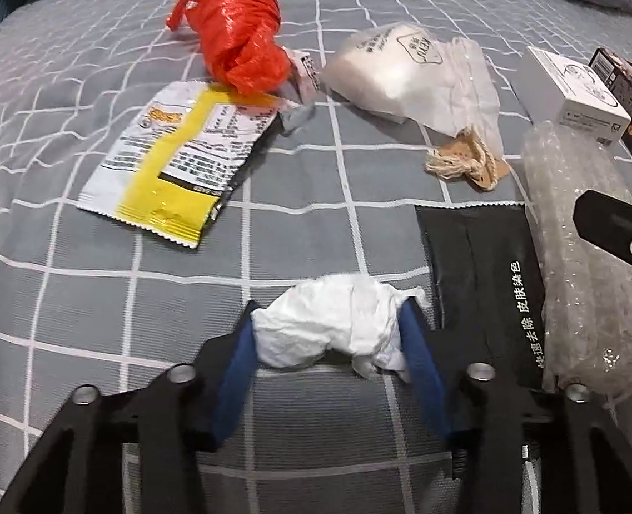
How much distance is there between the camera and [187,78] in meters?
0.20

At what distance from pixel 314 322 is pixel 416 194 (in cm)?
8.6

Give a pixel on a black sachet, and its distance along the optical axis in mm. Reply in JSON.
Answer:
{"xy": [489, 274], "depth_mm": 132}

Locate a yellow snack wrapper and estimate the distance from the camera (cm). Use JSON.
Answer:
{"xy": [178, 163], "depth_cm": 14.6}

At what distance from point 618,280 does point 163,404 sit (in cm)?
15.1

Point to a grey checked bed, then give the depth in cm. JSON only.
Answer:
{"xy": [55, 286], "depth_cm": 12.0}

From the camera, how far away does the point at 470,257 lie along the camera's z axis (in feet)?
0.45

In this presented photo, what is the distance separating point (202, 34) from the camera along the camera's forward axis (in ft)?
0.55

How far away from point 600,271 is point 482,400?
78mm

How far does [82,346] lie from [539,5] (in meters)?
0.80

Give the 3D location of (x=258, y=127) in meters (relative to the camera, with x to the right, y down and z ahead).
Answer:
(-0.030, -0.065, 0.163)

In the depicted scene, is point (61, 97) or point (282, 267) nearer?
point (282, 267)

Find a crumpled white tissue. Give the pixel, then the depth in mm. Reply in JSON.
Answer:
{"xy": [333, 327], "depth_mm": 107}

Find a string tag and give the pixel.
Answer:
(469, 161)

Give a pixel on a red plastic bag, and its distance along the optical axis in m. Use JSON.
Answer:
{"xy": [235, 24], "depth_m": 0.158}

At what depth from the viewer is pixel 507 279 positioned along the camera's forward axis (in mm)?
131

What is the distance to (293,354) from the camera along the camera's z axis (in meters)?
0.11

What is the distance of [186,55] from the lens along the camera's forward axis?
0.22m

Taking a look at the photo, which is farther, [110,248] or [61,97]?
[61,97]

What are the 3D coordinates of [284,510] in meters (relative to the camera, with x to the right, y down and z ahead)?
(-0.011, 0.082, 0.088)

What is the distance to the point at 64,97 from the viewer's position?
20.0 centimetres

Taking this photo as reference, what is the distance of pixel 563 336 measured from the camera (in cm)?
9.8

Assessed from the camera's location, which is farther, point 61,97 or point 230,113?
point 61,97
